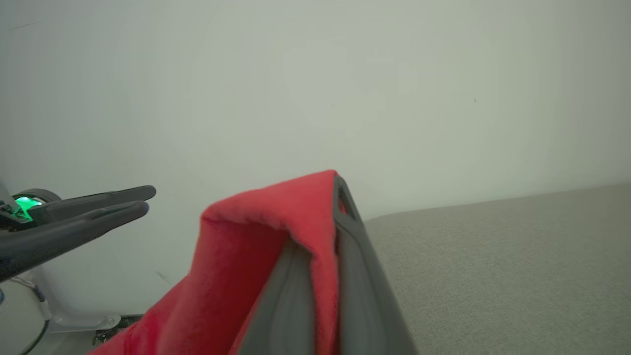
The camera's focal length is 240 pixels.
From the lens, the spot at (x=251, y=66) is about 0.528 metres away.
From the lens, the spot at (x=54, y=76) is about 0.513 metres away.
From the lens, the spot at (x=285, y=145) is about 0.589 metres away.
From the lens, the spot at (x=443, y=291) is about 0.336 metres away.
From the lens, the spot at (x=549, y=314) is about 0.272 metres away.
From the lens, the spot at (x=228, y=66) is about 0.527 metres away.
